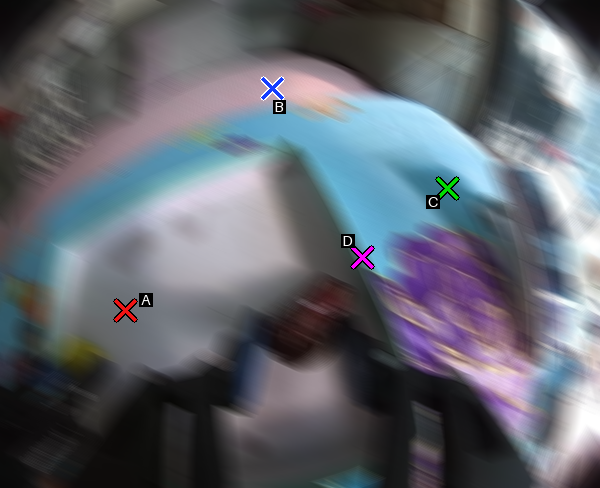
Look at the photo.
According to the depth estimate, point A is 15 cm from the camera.
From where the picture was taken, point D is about 12 cm away.
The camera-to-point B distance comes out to 33 cm.
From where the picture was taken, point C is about 18 cm away.
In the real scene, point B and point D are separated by 38 cm, point to point.
